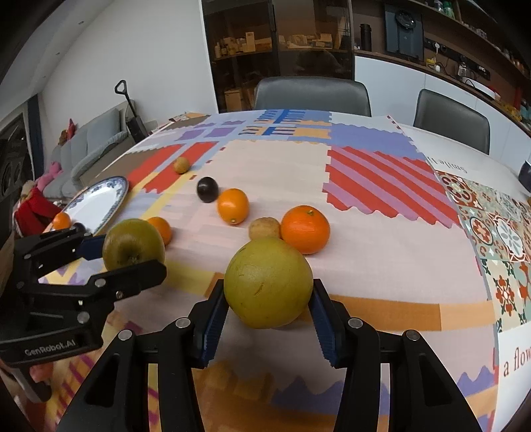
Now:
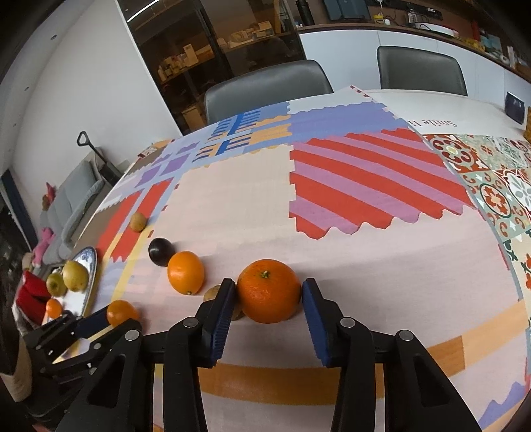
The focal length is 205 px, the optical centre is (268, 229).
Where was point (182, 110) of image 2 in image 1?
[225, 90]
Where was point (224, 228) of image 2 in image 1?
[267, 187]
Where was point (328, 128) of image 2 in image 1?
[361, 143]
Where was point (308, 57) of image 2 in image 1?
[356, 79]
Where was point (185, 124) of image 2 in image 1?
[223, 104]
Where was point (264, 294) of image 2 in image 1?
[309, 224]
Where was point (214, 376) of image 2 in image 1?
hidden
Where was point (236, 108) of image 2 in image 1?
[284, 103]
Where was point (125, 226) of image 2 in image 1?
[163, 167]
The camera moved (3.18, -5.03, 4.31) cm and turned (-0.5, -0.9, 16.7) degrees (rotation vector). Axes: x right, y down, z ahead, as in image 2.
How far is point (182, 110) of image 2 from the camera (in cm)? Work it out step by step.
Same point in image 1: (225, 90)
Lens distortion: too large to triangulate
Depth ≈ 105.8 cm
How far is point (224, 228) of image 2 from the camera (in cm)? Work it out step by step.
Same point in image 1: (267, 187)
Lens distortion: small
Without the rotation = (267, 187) rotated by (0.5, 0.9, -16.7) degrees = (258, 187)
Parallax in y = 187 - 228 = -41 px
Pixels from centre = 187 - 229 = -42 px
Depth = (focal length * move down - pixels from centre * move ahead) / parallax = (205 * (-5.03) - (-42) * 4.31) / (-41) = (-1031.15 - (-181.02)) / (-41) = -850.13 / (-41) = 20.7 cm
